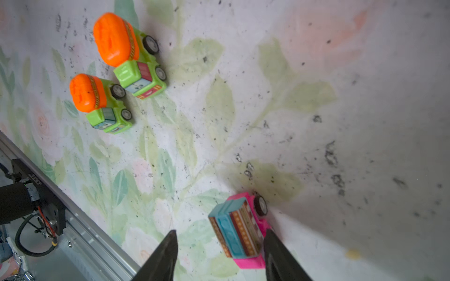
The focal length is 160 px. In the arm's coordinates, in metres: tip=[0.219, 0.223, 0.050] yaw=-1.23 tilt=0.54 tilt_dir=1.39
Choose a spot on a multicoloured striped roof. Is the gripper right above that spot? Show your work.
Multicoloured striped roof: at (239, 228)
Going straight down, the gripper lands at: (222, 233)
Error right in the image ≈ 0.012 m
Error up in the image ≈ 0.006 m
Image right, in the arm's axes = (cos(yaw), sin(yaw)) = (cos(-1.23), sin(-1.23)) = (0.334, -0.942)
Image up, in the arm's axes = (-sin(yaw), cos(yaw)) = (0.942, 0.334)
Move = error right * image right + error up * image up = 0.012 * (0.334, -0.942) + 0.006 * (0.942, 0.334) = (0.010, -0.009) m
Goal = tip + move = (0.219, 0.223) + (0.010, -0.009) = (0.229, 0.214) m
Length of the move = sqrt(0.010^2 + (-0.009)^2) = 0.013 m
Lined up (within 0.02 m)? 0.013 < 0.02, so yes
